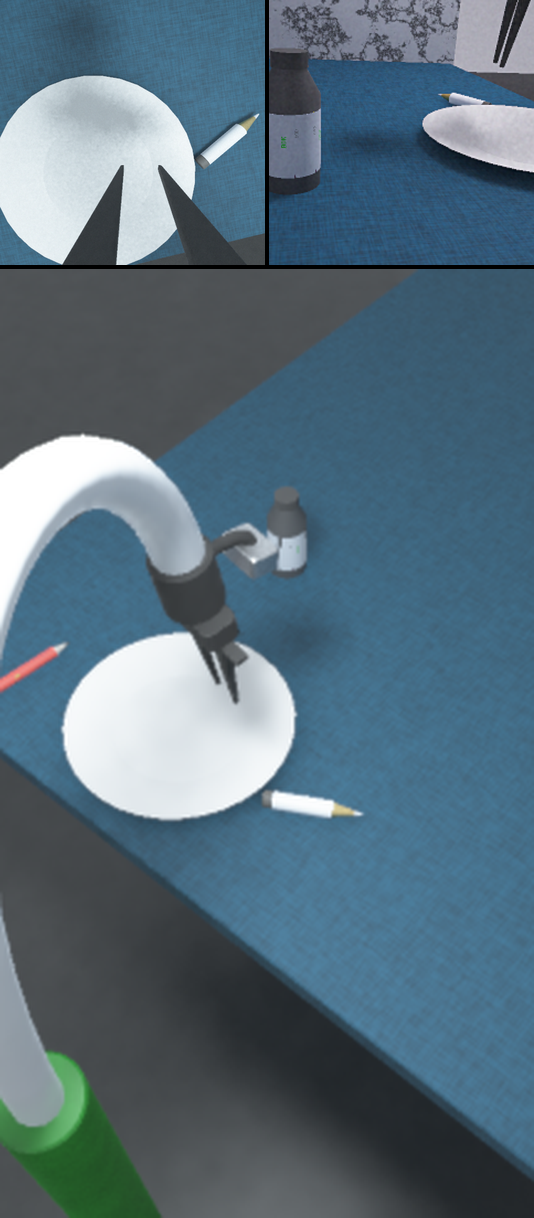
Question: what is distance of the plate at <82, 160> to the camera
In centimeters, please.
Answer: 24.1 centimetres.

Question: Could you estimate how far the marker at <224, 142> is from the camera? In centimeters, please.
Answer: 23.0 centimetres.

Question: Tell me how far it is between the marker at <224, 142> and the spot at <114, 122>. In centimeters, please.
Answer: 15.0 centimetres.

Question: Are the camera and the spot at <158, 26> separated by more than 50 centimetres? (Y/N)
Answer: N.

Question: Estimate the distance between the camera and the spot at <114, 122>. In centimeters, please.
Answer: 23.8 centimetres.

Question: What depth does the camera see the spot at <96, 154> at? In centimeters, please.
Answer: 24.1 centimetres.

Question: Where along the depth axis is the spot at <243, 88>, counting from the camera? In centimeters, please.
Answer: 24.2 centimetres.

